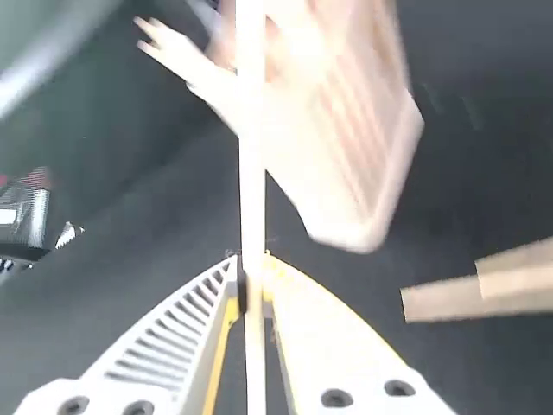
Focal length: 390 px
[INFO] the spot at pixel (343, 297) distance from lens: 12.8 inches
[INFO] relative depth the spot at pixel (195, 156) wrt the spot at pixel (429, 378): 10.3 inches
[INFO] the spot at pixel (232, 212) vs the spot at pixel (403, 271) closest: the spot at pixel (403, 271)
[INFO] distance camera to the spot at pixel (47, 261): 20.3 inches
[INFO] distance from camera to the spot at pixel (533, 383): 9.6 inches
